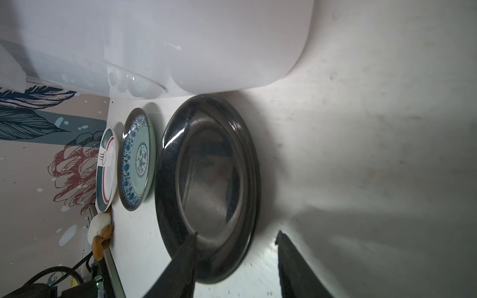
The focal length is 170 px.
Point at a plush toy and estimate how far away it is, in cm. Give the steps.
Location: (100, 231)
Opposite edges: (87, 232), (110, 238)
Apparent span = √((110 − 87)² + (238 − 232)²) = 24 px
Physical span ≈ 4.8 cm
Depth = focal length × physical span ÷ apparent span = 170 × 4.8 ÷ 24 = 34.0 cm
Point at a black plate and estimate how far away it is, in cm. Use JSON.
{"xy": [207, 172], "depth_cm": 14.8}
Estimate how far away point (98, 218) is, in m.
0.36
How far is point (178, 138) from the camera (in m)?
0.18
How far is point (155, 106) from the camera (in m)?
0.26
